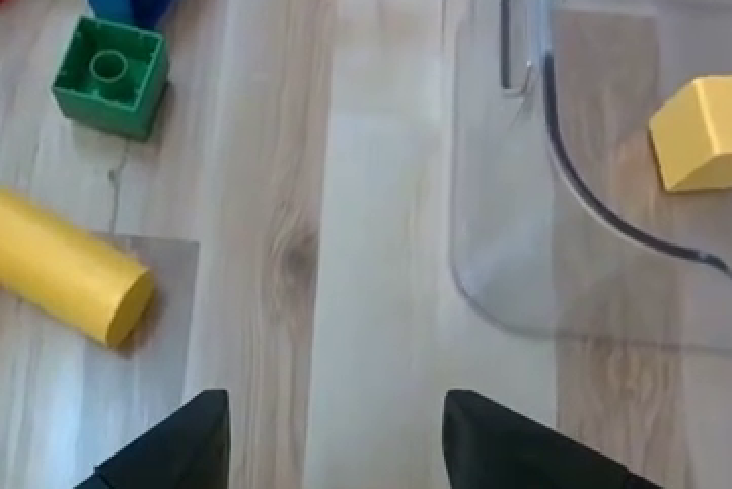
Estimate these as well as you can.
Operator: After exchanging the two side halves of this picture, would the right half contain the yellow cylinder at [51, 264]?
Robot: yes
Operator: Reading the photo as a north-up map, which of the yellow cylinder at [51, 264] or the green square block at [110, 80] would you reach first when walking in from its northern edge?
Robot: the green square block
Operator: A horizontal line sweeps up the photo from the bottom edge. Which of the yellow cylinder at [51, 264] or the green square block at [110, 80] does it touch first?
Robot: the yellow cylinder
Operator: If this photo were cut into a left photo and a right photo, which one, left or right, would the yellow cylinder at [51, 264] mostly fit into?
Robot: left
